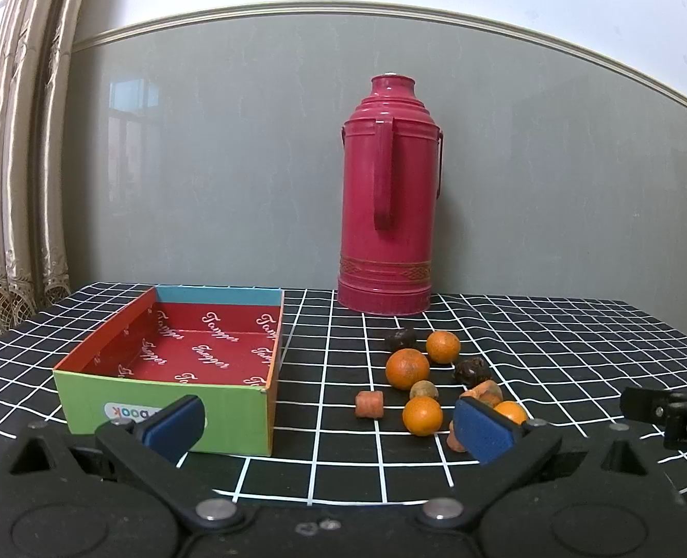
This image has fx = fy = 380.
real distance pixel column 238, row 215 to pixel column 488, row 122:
19.4 inches.
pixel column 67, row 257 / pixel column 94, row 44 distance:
19.0 inches.
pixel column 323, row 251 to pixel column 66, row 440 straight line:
24.5 inches.
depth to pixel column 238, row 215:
26.6 inches.
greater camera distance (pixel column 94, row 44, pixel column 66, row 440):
Pixel column 94, row 44.
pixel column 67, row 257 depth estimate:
26.9 inches.
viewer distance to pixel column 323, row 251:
27.1 inches.
